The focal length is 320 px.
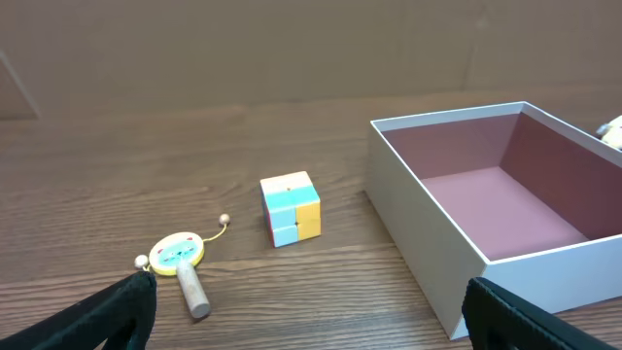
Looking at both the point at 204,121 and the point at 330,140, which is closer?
the point at 330,140

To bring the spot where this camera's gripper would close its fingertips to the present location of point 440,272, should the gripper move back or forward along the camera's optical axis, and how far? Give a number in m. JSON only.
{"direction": "forward", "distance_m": 0.140}

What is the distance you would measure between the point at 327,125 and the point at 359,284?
0.298 metres

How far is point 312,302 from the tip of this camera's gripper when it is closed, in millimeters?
182

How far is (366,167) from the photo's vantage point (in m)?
0.356

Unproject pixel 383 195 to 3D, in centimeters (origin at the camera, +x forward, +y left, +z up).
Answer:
(32.4, -7.1, -2.1)

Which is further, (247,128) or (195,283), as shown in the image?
(247,128)

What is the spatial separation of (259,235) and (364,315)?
0.132 meters

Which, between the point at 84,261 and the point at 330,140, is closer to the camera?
the point at 84,261

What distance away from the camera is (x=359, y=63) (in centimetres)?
57.2

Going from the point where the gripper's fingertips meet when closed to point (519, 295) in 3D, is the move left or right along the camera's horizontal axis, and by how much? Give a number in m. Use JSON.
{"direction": "right", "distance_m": 0.139}

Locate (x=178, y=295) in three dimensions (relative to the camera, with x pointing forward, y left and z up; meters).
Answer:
(0.272, 0.117, -0.104)

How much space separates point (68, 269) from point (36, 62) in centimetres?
41.8

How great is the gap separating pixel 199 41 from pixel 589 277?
22.50 inches

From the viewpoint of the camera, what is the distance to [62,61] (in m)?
0.519

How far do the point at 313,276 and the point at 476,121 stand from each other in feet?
0.842

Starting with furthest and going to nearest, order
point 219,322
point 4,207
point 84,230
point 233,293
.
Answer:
1. point 4,207
2. point 84,230
3. point 233,293
4. point 219,322

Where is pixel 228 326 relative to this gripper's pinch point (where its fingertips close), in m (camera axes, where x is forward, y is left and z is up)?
(0.153, 0.066, -0.086)

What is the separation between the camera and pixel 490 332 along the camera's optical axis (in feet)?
0.270

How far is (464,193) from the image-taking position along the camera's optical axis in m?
0.369

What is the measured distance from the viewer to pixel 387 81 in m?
0.597

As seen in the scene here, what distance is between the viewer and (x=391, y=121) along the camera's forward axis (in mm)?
333

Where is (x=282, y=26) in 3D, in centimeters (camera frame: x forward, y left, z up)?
(52.3, 5.2, 24.7)

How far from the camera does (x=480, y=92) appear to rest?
607 mm

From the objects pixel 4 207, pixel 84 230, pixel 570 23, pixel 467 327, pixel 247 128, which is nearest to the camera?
pixel 467 327

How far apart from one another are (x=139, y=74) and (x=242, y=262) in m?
0.425

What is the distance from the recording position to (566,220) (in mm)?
330
